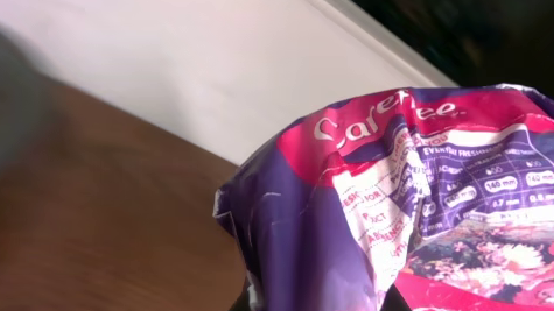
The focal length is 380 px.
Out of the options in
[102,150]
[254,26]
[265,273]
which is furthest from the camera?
[102,150]

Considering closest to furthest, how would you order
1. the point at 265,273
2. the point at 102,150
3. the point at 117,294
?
the point at 265,273 < the point at 117,294 < the point at 102,150

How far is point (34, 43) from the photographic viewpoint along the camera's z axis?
1.955ft

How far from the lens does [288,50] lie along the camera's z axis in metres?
0.58

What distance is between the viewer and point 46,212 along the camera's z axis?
1.723 ft

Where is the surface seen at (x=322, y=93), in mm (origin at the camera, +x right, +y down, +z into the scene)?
(78, -104, 630)

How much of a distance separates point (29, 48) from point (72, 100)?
0.09 m

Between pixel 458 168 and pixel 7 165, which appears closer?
pixel 458 168

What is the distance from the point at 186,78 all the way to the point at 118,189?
0.20m

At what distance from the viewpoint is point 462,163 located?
0.08 meters

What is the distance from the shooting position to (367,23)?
1.857 ft

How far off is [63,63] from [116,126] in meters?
0.12

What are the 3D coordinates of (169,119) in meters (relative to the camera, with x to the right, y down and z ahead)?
(-0.187, -0.064, 0.687)

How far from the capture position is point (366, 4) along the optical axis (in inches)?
26.05

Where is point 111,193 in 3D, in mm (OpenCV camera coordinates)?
(-244, 57, 589)

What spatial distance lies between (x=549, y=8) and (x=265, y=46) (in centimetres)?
54.7

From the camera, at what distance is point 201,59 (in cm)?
59.6

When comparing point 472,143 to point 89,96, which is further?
point 89,96

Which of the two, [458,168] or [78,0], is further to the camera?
[78,0]

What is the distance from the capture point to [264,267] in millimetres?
68

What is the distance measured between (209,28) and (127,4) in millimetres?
113

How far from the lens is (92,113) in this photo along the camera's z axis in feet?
2.13

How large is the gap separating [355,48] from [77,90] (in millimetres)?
459
